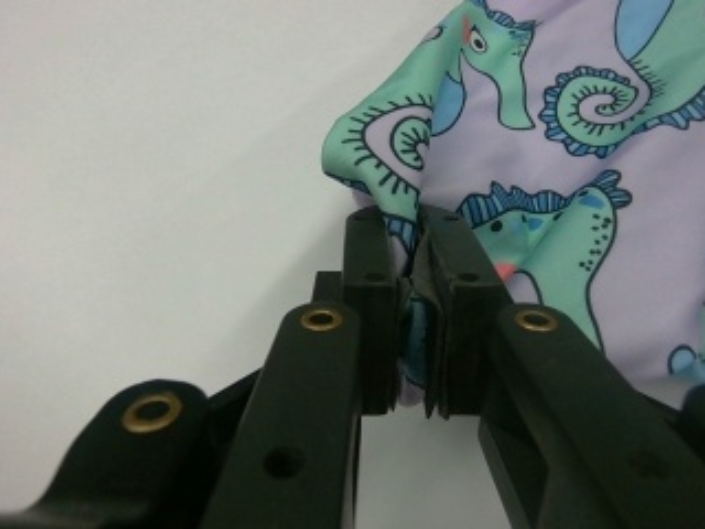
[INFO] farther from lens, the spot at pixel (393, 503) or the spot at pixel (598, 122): the spot at pixel (598, 122)
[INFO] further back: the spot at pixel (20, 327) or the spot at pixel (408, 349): the spot at pixel (20, 327)
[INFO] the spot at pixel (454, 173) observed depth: 14.5 centimetres
